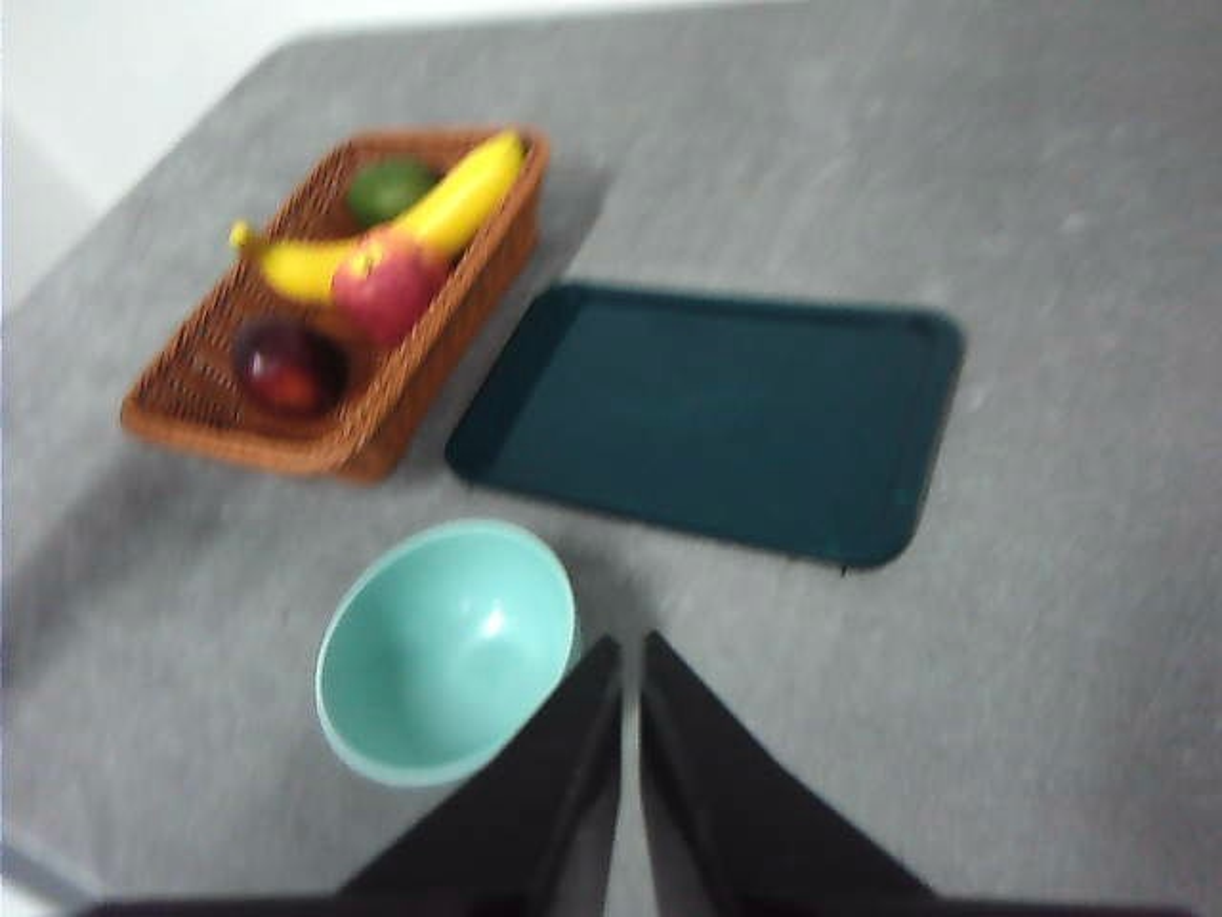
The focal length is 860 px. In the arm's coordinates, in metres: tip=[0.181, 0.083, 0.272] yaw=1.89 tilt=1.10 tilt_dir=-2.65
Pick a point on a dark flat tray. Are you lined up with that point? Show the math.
Dark flat tray: pixel (716, 411)
Going straight down, the gripper lands: below the picture
Gap right in the picture ≈ -0.027 m
Gap up in the picture ≈ 0.268 m
Picture right, in the arm's axes = (cos(yaw), sin(yaw)) = (cos(1.89), sin(1.89)) = (-0.314, 0.949)
Picture up, in the arm's axes = (-sin(yaw), cos(yaw)) = (-0.949, -0.314)
Move = gap right × picture right + gap up × picture up = -0.027 × (-0.314, 0.949) + 0.268 × (-0.949, -0.314) = (-0.246, -0.110) m
Goal = tip + move = (0.181, 0.083) + (-0.246, -0.110) = (-0.065, -0.027) m
Length of the move = √((-0.246)² + (-0.110)²) = 0.269 m
Lined up (within 0.02 m)? 0.269 ≥ 0.02, so no
